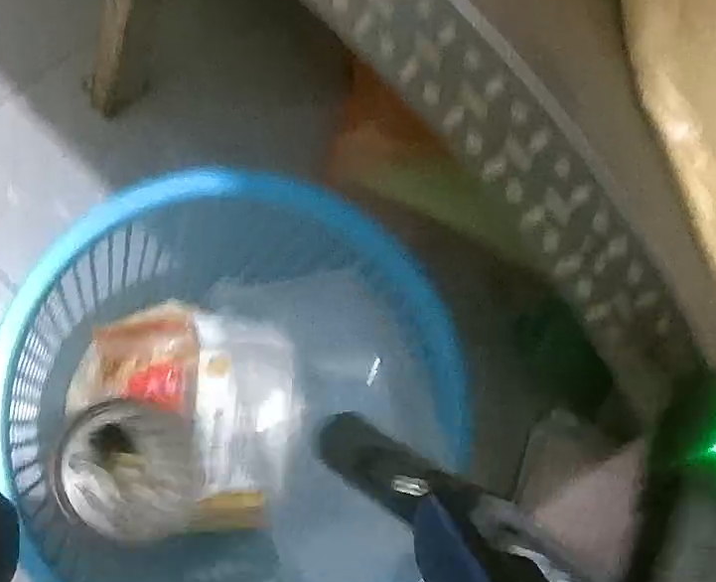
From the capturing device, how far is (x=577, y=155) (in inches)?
8.25

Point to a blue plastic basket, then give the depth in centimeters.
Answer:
[16,365], 23.7 centimeters

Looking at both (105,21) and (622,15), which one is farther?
(105,21)

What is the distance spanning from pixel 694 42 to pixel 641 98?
3.6 centimetres

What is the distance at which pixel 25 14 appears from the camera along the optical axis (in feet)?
1.54

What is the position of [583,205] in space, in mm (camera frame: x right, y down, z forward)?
(87, -33, 222)

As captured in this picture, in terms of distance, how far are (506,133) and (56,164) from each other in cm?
38.6

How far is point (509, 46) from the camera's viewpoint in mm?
197

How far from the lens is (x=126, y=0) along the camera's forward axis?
34.2cm

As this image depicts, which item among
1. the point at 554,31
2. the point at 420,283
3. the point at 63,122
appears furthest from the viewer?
the point at 63,122

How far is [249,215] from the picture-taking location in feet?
1.06

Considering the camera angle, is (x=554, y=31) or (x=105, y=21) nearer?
(x=554, y=31)

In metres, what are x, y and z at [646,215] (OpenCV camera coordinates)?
(0.109, -0.029, 0.209)

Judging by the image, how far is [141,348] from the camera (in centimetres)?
37.8

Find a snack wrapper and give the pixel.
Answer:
[151, 363]

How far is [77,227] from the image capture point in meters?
0.25

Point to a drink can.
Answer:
(115, 471)

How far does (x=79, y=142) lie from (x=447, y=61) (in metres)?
0.37

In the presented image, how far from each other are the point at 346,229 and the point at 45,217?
27.2 centimetres

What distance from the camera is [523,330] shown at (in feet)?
2.00
